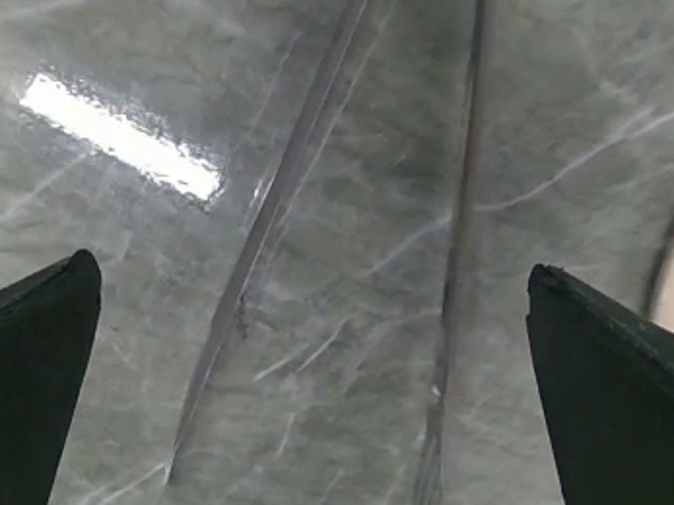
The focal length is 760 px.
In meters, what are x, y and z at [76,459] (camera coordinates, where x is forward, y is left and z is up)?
(0.288, 0.096, -0.076)

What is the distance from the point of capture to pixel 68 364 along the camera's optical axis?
0.137m

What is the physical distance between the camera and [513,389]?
0.285m

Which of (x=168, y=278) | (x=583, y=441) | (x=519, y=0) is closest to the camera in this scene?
(x=583, y=441)

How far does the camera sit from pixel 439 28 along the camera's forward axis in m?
0.231

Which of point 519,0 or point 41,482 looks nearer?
point 41,482

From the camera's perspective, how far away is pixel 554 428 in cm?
13.3

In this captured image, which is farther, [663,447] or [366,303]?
[366,303]

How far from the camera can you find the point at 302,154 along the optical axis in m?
0.246

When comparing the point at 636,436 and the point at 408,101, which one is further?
the point at 408,101

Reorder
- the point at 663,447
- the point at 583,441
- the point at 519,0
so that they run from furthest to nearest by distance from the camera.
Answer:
the point at 519,0 → the point at 583,441 → the point at 663,447

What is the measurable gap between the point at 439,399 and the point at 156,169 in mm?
132

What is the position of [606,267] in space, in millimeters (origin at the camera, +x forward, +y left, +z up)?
(267, -95, -5)

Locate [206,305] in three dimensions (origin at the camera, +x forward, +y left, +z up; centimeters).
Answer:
(26.6, 4.5, -1.8)

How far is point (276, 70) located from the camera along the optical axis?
23.5 centimetres

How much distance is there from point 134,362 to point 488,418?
131 mm

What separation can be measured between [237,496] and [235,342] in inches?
2.62

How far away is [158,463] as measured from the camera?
29.0 cm

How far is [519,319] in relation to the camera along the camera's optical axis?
10.76 inches

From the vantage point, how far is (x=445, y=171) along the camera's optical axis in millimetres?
250

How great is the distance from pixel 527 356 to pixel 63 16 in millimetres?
195

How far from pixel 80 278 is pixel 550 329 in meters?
0.086

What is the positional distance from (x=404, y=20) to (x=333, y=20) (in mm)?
22
